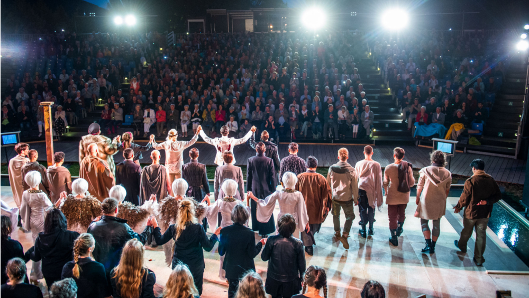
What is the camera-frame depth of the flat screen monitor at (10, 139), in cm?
773.4
